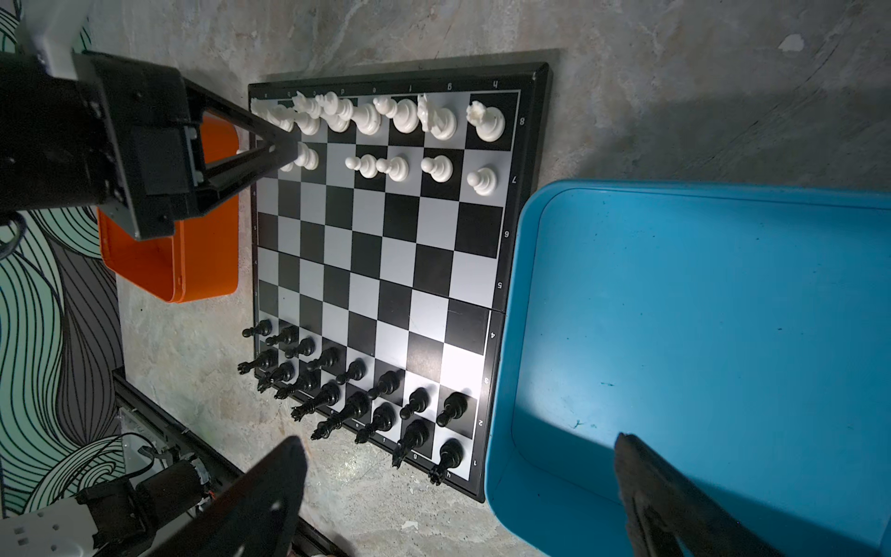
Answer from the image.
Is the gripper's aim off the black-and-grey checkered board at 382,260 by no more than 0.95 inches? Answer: Nope
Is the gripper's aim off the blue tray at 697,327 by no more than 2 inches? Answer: Nope
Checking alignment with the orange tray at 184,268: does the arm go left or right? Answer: Left
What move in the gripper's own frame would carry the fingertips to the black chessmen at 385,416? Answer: 0.058 metres left, 0.127 metres down, 0.121 metres forward
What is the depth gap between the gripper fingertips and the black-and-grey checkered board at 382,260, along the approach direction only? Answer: 0.166 metres
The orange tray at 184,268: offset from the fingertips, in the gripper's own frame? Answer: 0.275 metres left, 0.050 metres down, 0.228 metres forward
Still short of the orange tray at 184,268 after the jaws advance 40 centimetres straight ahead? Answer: Nope
